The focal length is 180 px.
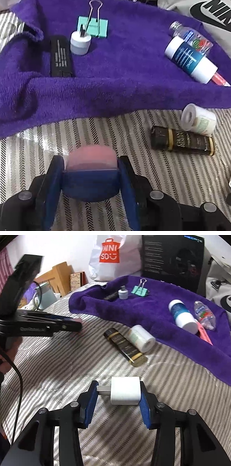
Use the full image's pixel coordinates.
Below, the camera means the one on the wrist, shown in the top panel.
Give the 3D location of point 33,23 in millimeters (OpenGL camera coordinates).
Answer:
(-87, 103, -170)

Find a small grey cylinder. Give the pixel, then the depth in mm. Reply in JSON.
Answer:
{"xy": [80, 43], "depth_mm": 188}

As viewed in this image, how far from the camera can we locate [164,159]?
16.3 centimetres

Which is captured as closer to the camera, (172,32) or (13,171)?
(13,171)

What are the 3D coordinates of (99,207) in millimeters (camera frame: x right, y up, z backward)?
(-10, -69, -124)

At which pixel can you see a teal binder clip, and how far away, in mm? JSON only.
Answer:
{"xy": [94, 27], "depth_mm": 228}

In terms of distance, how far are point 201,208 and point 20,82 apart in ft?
0.446

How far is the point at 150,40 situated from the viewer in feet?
0.881

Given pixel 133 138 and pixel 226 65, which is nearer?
pixel 133 138

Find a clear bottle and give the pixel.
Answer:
[191, 36]

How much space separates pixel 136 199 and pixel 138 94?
10.0 cm

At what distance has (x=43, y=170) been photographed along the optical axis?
0.127 meters

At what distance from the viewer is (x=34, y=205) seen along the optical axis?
0.069 m

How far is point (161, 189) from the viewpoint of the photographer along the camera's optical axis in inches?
5.71

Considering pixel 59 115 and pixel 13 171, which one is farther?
pixel 59 115

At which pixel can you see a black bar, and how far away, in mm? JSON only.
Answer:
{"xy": [62, 56], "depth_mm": 179}

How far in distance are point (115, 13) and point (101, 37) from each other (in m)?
0.082

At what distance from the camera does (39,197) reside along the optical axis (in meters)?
0.073

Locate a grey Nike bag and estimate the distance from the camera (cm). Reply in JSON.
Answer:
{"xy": [227, 21], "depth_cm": 29.3}

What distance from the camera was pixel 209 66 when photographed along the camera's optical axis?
0.711ft

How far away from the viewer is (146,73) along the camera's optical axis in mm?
216

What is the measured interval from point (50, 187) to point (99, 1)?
0.285 metres

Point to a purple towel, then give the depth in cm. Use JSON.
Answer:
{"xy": [123, 89], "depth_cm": 15.1}
